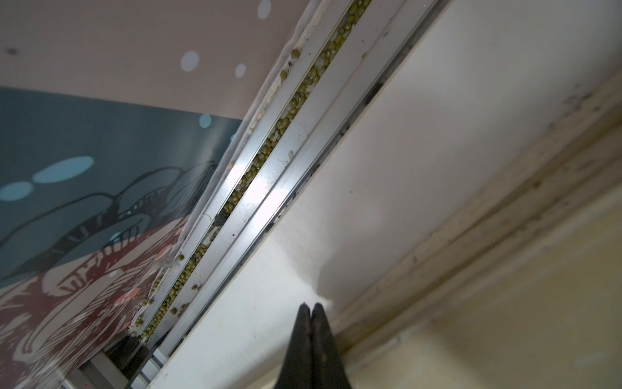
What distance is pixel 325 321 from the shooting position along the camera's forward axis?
0.082 m

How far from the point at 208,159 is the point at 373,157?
113mm

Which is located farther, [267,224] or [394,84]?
[267,224]

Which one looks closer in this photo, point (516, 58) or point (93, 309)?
point (516, 58)

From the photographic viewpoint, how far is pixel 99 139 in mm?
81

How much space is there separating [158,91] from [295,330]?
0.101 m

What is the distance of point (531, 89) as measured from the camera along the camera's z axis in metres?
0.068

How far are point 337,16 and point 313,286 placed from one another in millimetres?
137

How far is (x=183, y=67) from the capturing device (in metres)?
0.089

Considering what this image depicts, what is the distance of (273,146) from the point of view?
6.10 inches

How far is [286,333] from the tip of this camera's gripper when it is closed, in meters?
0.031

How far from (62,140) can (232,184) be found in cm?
9.7

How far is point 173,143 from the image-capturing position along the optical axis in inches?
4.44

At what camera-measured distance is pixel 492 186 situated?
0.075 m

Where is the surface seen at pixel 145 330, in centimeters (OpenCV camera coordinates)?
(-17.3, 13.9, 23.0)

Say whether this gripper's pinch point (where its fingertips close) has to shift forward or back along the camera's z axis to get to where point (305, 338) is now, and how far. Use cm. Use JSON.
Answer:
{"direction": "back", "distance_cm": 2.1}

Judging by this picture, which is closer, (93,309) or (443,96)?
(443,96)

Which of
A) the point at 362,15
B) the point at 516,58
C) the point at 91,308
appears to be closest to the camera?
the point at 516,58

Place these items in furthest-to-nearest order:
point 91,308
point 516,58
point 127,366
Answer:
point 127,366 → point 91,308 → point 516,58

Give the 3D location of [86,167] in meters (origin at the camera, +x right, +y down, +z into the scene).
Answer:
(-0.086, -0.008, 0.084)

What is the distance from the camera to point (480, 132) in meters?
0.074

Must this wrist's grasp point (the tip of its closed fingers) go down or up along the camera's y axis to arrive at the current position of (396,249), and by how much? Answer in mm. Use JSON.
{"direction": "up", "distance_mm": 28}

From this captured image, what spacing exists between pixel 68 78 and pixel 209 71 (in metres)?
0.049

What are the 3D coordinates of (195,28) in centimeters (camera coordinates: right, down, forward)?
(-4.3, -5.7, 8.2)

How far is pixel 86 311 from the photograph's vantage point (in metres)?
0.149

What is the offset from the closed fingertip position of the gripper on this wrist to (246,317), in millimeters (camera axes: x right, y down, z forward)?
(-35, 16, 26)

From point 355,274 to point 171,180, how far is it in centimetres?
11.5
